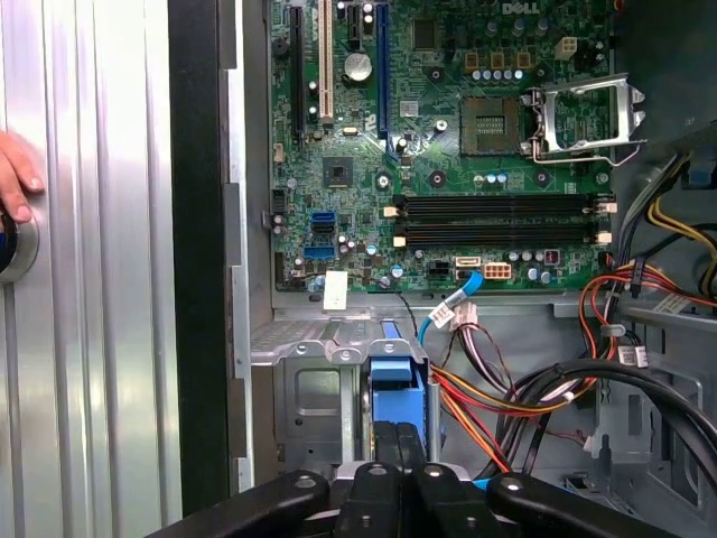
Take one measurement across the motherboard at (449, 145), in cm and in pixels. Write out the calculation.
Real size ≈ 21.7 cm
Edge pixels: (270, 145), (579, 145)
Size in pixels = 579 − 270 = 309 px
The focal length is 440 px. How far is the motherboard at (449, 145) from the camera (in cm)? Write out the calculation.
Distance = focal length × real size ÷ size in pixels = 440 × 21.7 ÷ 309 = 30.9 cm
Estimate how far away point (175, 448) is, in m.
0.350
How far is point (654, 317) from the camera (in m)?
0.263
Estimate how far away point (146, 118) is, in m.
0.342
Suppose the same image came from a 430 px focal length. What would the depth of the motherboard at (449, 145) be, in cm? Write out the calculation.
Distance = focal length × real size ÷ size in pixels = 430 × 21.7 ÷ 309 = 30.2 cm
